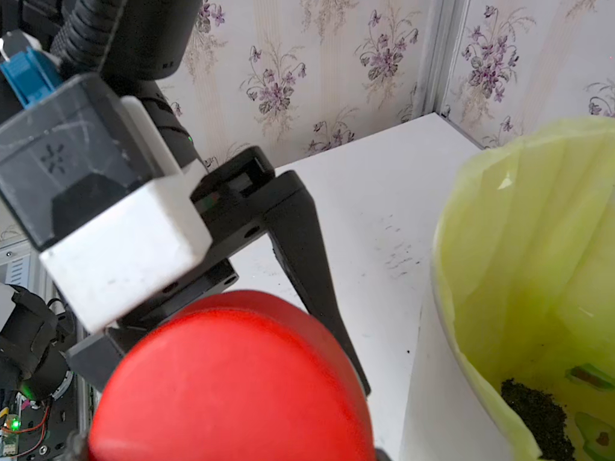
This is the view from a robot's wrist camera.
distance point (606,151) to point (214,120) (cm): 56.5
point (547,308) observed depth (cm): 38.4
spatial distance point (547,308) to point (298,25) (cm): 53.1
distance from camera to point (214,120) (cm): 71.9
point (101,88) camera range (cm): 8.4
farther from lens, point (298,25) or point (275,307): point (298,25)
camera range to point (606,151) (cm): 30.8
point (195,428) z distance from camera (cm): 7.8
